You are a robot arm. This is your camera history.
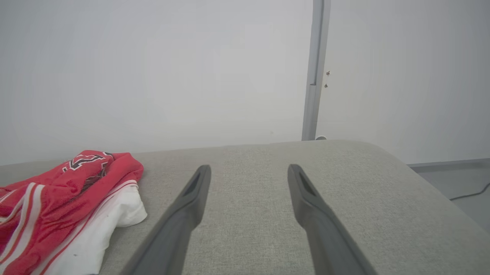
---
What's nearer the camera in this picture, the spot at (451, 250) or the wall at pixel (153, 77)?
The spot at (451, 250).
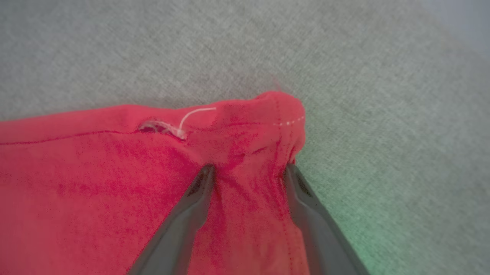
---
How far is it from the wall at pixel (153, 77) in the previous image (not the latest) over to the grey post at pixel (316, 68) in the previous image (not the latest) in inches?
Roughly 18.8 inches.
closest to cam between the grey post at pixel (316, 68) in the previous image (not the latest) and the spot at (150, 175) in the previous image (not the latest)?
The spot at (150, 175) in the previous image (not the latest).
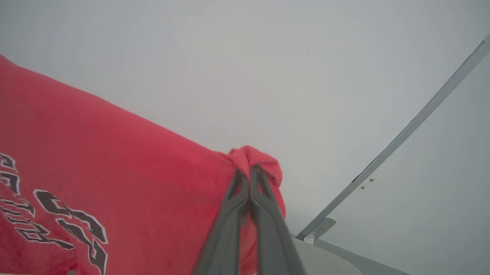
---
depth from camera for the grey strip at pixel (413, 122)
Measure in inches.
Roughly 15.6 inches.
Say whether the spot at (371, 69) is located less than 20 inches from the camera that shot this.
Yep.
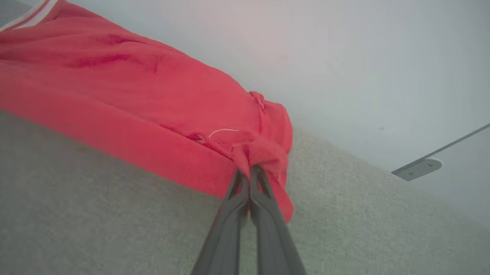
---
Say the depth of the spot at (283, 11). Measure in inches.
Roughly 10.5 inches.
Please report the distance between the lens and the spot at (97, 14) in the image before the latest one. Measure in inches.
Roughly 14.6 inches.
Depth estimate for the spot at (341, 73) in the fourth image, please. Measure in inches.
Roughly 12.1 inches.
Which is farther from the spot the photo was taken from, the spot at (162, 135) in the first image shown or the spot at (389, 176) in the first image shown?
The spot at (162, 135) in the first image shown.
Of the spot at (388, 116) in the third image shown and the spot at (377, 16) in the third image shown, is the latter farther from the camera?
Nope.
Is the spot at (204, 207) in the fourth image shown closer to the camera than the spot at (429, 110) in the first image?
Yep.
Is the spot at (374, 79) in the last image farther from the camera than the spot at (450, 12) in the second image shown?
Yep.
